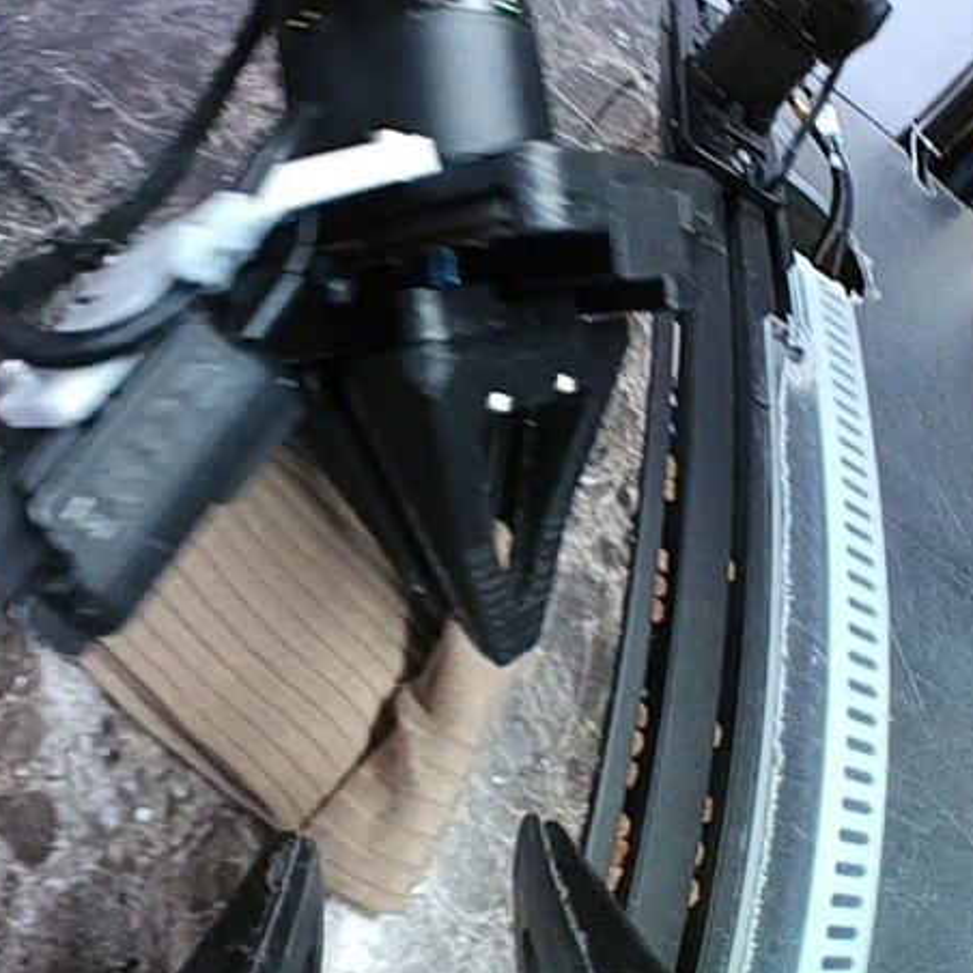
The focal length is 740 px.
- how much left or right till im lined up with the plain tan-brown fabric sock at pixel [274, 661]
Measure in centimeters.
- Left: 3.2 centimeters.
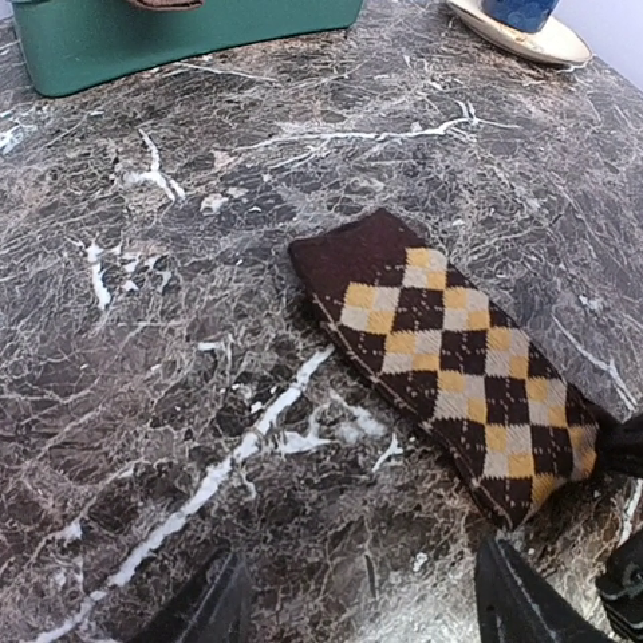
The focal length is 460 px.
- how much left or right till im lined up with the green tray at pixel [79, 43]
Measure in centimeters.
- Left: 17.7 centimeters.
